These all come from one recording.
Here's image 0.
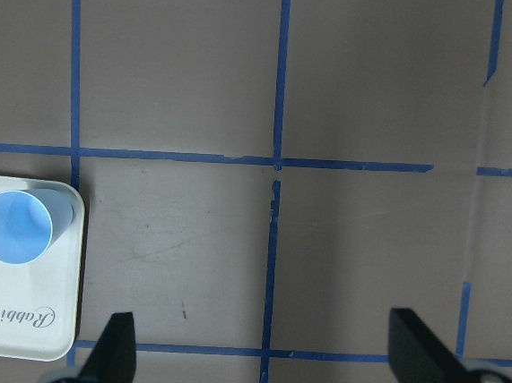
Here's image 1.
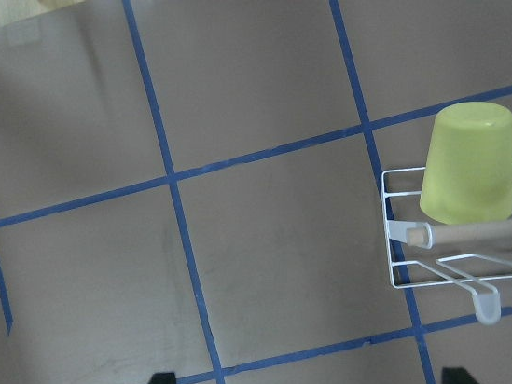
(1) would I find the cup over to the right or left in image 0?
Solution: left
